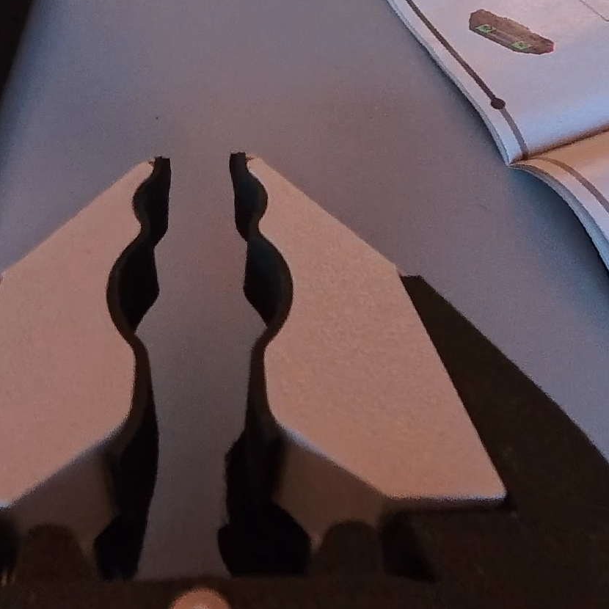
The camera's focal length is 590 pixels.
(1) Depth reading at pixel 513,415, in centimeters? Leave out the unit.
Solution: 8.1
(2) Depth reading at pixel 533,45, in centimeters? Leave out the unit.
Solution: 22.8
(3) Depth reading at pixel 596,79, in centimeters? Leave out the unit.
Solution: 22.1
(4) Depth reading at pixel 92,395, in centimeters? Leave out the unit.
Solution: 7.5
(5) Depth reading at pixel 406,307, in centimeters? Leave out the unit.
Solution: 9.4
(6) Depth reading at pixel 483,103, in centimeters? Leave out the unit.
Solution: 21.5
